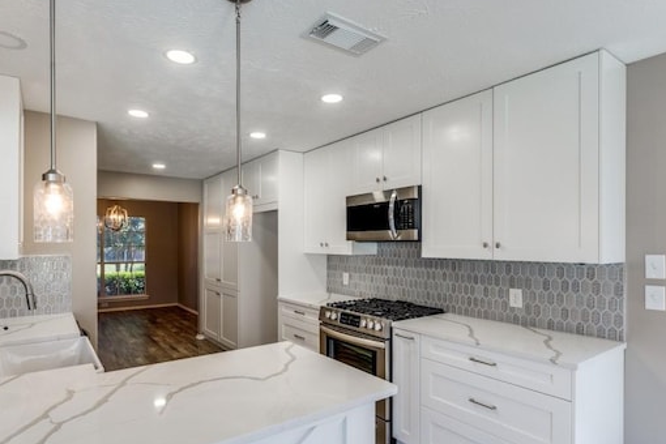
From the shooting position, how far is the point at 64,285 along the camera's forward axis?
2831mm

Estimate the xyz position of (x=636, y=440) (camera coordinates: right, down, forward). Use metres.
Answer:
(1.61, 1.17, 2.14)

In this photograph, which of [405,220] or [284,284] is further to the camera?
[284,284]

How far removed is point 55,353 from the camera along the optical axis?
221cm

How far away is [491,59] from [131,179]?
185 inches

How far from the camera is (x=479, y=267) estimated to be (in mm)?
2913

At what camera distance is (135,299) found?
329 inches

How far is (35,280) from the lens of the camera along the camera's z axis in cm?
273

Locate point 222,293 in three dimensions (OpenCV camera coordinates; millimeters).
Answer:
(-1493, 958, 5053)

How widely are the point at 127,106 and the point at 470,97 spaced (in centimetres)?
235

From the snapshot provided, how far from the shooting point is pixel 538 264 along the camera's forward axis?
2603mm

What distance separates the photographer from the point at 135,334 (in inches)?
235

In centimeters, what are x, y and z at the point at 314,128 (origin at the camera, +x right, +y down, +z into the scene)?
(-17, -79, 334)

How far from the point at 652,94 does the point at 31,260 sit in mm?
4064

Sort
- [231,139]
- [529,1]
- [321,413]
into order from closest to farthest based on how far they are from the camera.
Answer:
1. [321,413]
2. [529,1]
3. [231,139]

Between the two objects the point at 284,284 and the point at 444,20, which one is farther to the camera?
the point at 284,284

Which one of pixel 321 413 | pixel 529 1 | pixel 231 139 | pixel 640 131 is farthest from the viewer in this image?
pixel 231 139

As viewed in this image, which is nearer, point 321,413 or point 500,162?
point 321,413

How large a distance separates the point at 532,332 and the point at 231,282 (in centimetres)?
344

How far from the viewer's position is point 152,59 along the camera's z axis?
2.03 meters

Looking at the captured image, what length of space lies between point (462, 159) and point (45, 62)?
2534 millimetres

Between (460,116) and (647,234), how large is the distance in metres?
1.23

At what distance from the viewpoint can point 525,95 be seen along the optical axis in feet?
7.80
